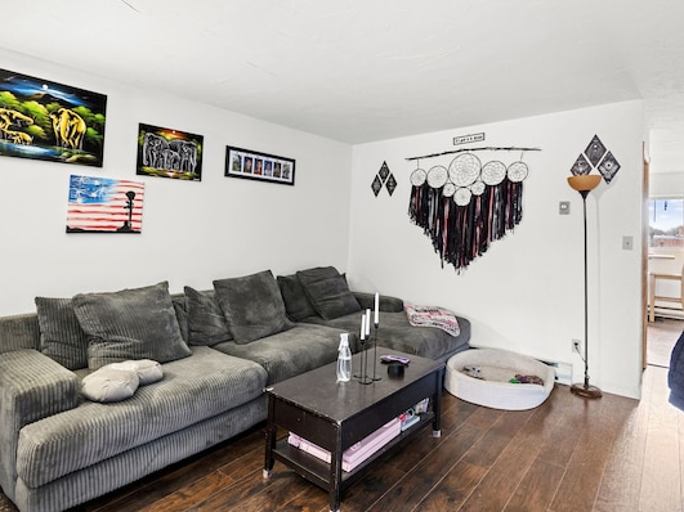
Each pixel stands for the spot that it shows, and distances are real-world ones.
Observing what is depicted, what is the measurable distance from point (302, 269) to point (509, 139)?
242 centimetres

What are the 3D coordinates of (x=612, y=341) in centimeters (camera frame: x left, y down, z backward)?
(-220, 70, -332)

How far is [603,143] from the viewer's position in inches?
131

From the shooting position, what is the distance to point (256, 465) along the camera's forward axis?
2208 mm

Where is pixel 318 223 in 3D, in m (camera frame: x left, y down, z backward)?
(0.27, -0.37, -4.53)

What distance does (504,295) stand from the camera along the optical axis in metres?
3.85

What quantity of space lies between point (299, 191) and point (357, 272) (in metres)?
1.26

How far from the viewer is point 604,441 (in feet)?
8.42

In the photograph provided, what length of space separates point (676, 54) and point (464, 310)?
2545mm

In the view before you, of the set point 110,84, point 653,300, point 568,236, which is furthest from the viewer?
point 653,300

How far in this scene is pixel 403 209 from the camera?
14.8 ft

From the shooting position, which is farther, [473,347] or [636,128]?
[473,347]

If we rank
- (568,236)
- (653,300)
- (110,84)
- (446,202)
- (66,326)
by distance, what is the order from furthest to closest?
(653,300) → (446,202) → (568,236) → (110,84) → (66,326)

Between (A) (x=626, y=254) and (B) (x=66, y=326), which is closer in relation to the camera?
(B) (x=66, y=326)

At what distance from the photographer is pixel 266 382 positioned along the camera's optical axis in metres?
2.52

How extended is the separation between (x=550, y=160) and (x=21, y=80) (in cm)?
398

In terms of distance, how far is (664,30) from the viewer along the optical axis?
204cm

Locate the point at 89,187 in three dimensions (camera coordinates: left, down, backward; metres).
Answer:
(1.75, -0.48, -2.74)

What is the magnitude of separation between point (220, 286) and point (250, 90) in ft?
4.99

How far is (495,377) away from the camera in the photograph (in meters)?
3.54

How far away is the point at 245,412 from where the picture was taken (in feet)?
7.97

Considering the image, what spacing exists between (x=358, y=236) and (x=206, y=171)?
2.05 m
